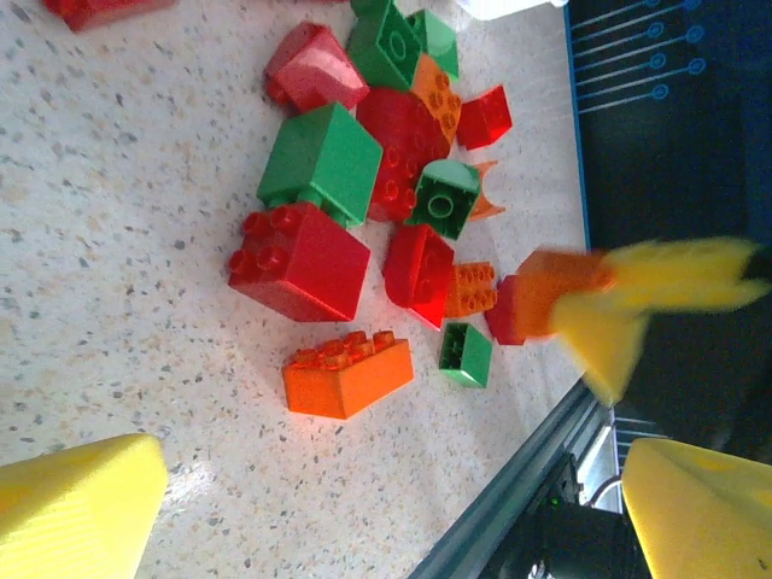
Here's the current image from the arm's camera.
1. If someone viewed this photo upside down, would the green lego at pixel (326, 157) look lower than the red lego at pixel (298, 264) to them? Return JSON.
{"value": "yes"}
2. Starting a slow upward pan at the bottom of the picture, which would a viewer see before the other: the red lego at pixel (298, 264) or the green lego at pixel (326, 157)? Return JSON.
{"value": "the red lego"}
